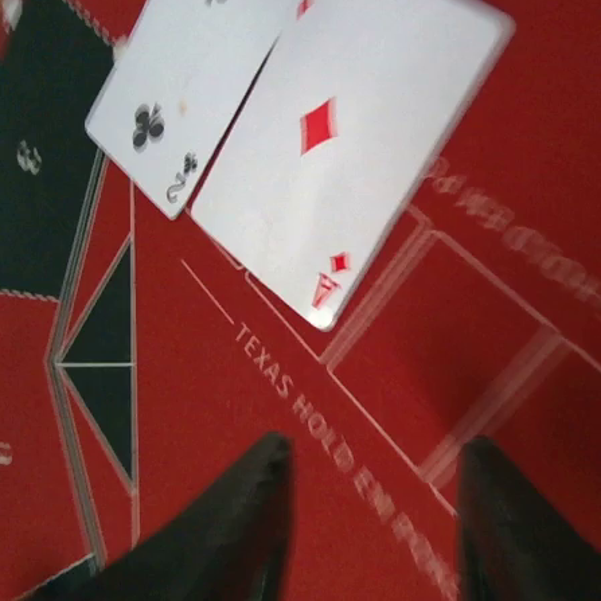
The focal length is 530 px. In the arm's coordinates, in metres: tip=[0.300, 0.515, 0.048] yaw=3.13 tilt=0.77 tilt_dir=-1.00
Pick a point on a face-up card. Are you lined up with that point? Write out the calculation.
Face-up card: at (382, 57)
Spot straight below the gripper: (438, 434)
Offset right in the image ≈ -0.010 m
Offset up in the image ≈ 0.091 m
Image right, in the arm's axes = (cos(yaw), sin(yaw)) = (cos(3.13), sin(3.13)) = (-1.000, 0.012)
Image up, in the arm's axes = (-sin(yaw), cos(yaw)) = (-0.012, -1.000)
Move = offset right · image right + offset up · image up = -0.010 · (-1.000, 0.012) + 0.091 · (-0.012, -1.000) = (0.009, -0.091) m
Target = tip + move = (0.300, 0.515) + (0.009, -0.091) = (0.309, 0.424) m
Length of the move = √(0.009² + (-0.091)²) = 0.091 m
Lined up (within 0.02 m)? 0.091 ≥ 0.02, so no
